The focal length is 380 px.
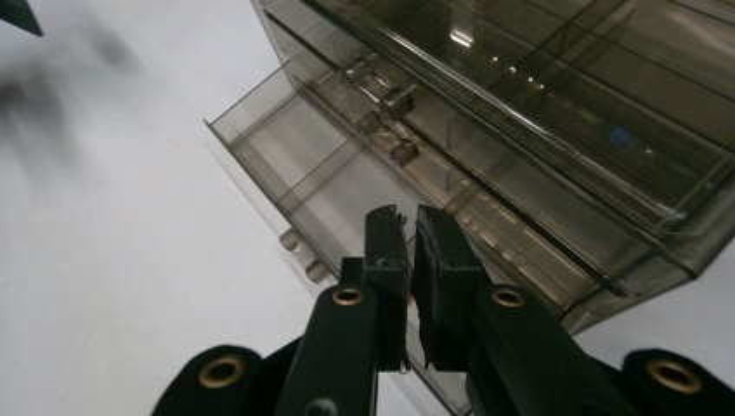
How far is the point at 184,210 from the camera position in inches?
9.93

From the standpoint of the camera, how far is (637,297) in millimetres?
116

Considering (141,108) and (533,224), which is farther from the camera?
(141,108)

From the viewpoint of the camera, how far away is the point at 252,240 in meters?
0.232

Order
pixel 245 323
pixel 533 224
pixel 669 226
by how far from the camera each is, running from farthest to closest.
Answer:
pixel 245 323 → pixel 533 224 → pixel 669 226

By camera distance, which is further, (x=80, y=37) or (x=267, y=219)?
(x=80, y=37)

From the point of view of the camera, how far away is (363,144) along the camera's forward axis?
0.798 feet

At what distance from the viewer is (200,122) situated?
286mm

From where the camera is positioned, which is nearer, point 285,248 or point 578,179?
point 578,179

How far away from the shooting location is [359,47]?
15.1 cm

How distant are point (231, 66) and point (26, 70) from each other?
228mm

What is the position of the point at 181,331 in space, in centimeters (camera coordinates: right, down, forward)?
(-10.7, 7.1, 21.5)

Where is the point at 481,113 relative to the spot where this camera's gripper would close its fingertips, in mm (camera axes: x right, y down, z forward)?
(27, -36, 5)

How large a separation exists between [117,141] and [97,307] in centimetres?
13.4

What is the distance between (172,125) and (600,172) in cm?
29.0

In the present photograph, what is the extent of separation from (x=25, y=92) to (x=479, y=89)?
42.7 cm

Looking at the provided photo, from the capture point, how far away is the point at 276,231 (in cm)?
23.1

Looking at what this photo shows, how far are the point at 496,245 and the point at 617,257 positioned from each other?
8.7 centimetres

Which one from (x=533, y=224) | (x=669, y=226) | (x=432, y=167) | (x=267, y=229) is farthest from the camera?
(x=267, y=229)

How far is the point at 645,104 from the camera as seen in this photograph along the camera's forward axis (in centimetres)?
21.5

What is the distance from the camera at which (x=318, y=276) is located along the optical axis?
0.195 metres

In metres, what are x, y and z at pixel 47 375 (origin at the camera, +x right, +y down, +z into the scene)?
(-0.188, 0.099, 0.220)

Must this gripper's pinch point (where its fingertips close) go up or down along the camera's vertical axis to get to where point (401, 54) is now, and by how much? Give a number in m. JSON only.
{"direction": "up", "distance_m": 0.062}

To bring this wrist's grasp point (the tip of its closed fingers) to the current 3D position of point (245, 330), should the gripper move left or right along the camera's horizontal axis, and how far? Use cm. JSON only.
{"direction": "left", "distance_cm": 7.6}

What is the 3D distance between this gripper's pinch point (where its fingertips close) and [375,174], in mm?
124

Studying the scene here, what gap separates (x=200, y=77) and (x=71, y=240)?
0.507 feet

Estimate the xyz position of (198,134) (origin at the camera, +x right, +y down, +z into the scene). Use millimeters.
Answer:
(-126, -55, 280)
